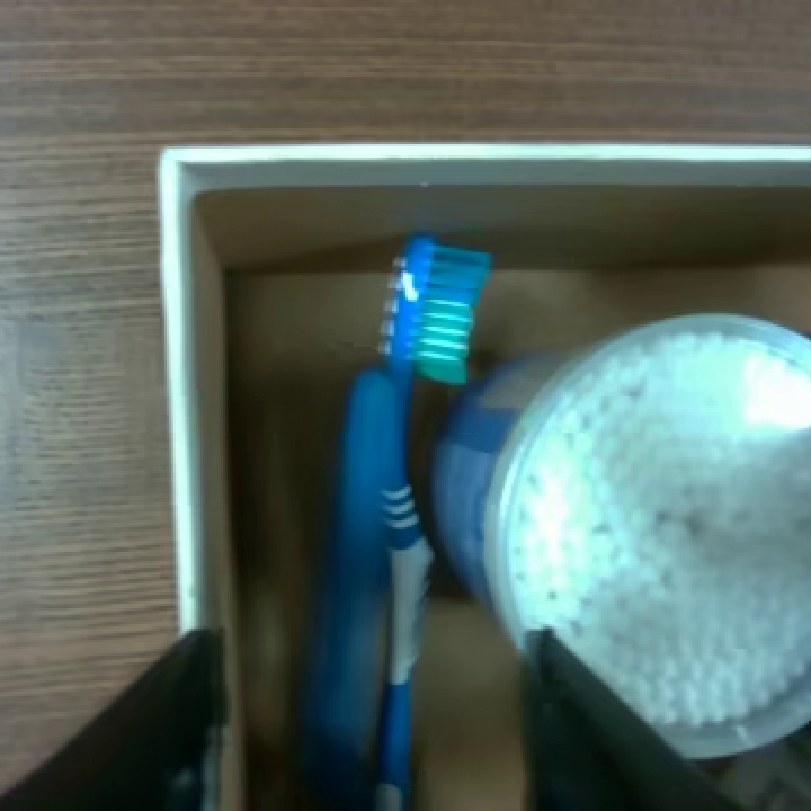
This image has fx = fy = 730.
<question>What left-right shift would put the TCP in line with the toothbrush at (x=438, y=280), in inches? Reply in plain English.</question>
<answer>Relative to the jaws, the side-to-side position of the toothbrush at (x=438, y=280) is 0.5in right.</answer>
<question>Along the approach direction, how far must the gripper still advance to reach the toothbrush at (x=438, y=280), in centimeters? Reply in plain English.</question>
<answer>The gripper's remaining advance to be level with the toothbrush at (x=438, y=280) is 7.5cm.</answer>
